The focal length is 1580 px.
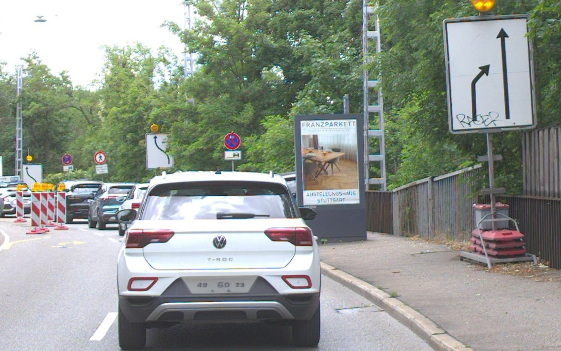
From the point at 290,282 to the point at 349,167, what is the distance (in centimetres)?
1949

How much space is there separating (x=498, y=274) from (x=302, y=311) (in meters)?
8.48

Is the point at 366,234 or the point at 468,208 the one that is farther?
the point at 366,234

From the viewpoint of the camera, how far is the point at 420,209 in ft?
108

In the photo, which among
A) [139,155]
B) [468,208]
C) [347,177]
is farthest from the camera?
[139,155]

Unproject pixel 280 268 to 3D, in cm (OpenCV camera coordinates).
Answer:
(-1, 76, 1288)

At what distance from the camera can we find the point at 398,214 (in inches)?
1378

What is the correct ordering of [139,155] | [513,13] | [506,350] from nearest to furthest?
1. [506,350]
2. [513,13]
3. [139,155]

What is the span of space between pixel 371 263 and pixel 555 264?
429 cm

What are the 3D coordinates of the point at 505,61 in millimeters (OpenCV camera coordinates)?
(3188, -1609, 22318)

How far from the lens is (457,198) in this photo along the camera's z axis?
2934 cm

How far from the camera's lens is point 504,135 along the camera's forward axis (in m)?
24.4

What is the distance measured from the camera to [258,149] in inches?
2470

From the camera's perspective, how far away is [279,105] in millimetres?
68743

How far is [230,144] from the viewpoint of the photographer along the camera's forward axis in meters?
61.3

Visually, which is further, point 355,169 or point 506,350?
point 355,169

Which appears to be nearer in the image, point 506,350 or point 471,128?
point 506,350

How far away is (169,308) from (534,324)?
11.4 ft

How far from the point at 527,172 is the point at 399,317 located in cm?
953

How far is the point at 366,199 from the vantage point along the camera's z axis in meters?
32.1

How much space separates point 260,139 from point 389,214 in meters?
22.8

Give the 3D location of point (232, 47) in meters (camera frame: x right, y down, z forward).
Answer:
(-1.94, -5.12, 63.64)

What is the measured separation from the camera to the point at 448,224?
3018 cm
